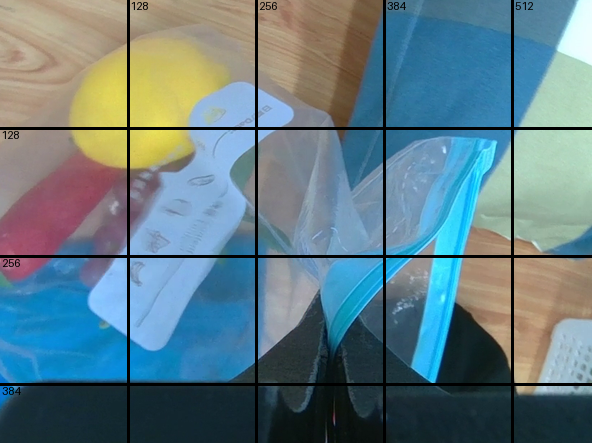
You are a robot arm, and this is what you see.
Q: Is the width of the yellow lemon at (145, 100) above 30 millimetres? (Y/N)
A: Y
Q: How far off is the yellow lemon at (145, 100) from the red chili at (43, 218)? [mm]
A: 90 millimetres
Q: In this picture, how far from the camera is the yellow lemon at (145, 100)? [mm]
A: 254 millimetres
